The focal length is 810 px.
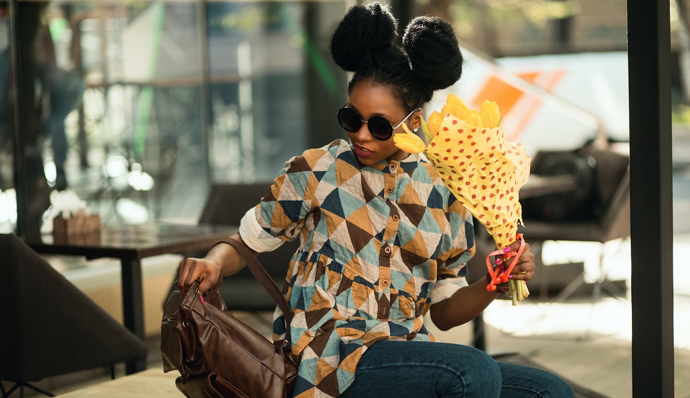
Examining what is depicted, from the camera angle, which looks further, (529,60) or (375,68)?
(529,60)

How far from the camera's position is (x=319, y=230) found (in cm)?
204

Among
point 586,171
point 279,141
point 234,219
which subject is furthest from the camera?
point 279,141

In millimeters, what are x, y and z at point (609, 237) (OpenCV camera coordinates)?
(1595, 232, 4887)

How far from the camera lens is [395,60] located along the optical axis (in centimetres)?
199

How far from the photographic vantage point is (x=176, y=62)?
18.9 feet

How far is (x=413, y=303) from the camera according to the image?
2039mm

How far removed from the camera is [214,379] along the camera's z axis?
5.97 feet

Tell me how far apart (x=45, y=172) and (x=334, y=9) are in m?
2.95

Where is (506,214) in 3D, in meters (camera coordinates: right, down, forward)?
(0.37, 0.04, 1.84)

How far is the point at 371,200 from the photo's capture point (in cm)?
203

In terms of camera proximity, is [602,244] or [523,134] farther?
[523,134]

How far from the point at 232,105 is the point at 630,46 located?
450 centimetres

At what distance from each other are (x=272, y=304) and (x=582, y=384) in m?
1.56

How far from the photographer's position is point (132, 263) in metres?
3.43

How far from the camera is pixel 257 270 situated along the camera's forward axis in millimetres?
2070

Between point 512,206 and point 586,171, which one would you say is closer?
point 512,206

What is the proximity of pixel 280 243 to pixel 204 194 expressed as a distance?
3.91m

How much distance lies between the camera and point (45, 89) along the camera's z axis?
481 cm

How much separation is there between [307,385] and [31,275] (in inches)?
54.0

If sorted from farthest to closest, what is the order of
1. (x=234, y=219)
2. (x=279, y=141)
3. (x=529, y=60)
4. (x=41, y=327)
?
(x=529, y=60), (x=279, y=141), (x=234, y=219), (x=41, y=327)

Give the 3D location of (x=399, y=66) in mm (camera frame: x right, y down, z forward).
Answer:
(134, -323, 1979)

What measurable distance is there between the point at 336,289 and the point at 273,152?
4726 millimetres
